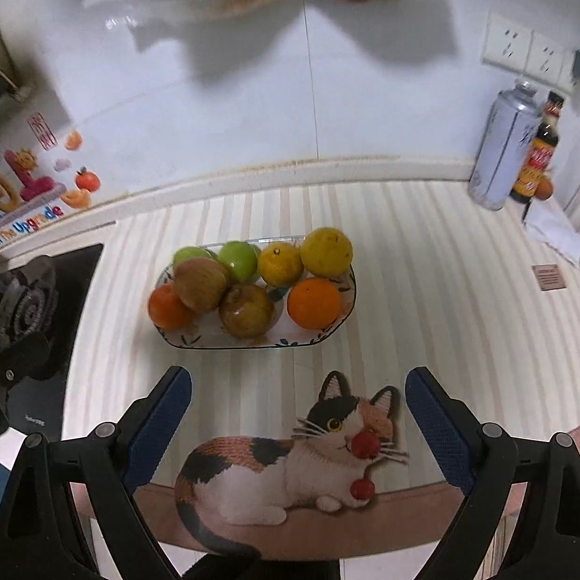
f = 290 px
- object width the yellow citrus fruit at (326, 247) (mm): 60
